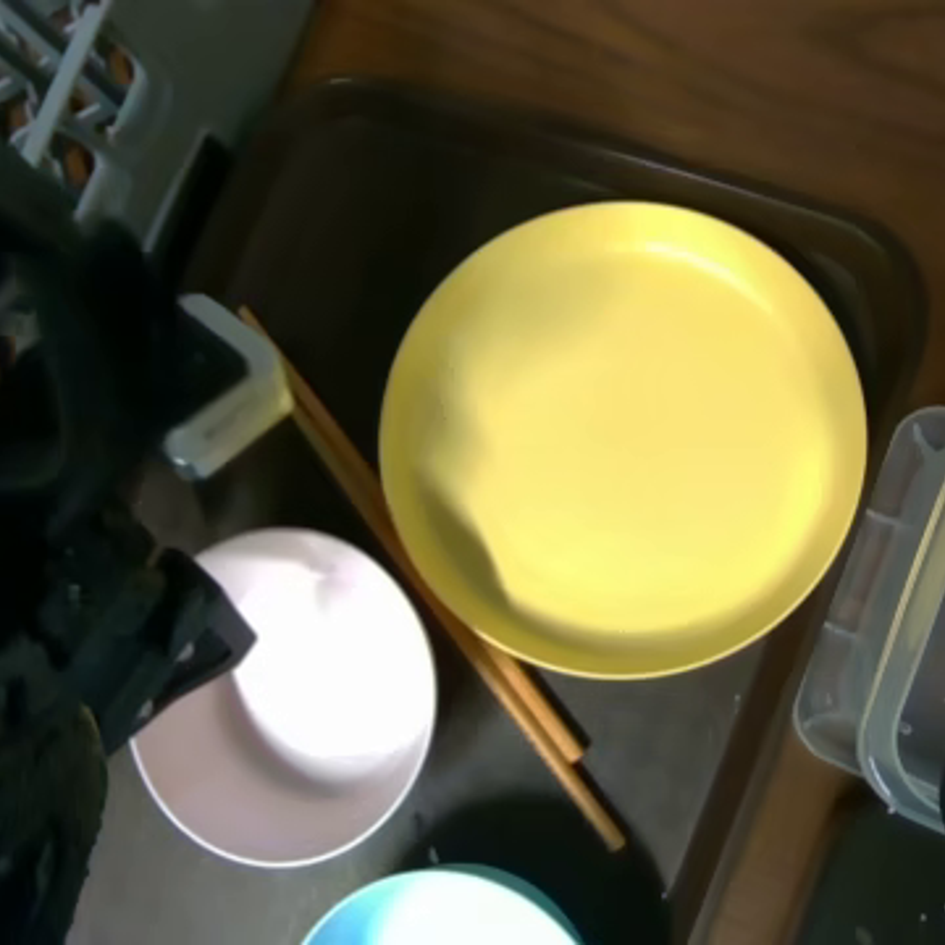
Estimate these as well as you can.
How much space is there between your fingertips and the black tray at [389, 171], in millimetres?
339

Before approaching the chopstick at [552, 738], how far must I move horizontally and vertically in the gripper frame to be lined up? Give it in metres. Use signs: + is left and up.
-0.015, -0.162

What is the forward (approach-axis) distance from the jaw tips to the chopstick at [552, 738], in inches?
7.3

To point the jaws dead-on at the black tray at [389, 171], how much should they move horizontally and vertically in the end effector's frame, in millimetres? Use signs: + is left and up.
57, 34

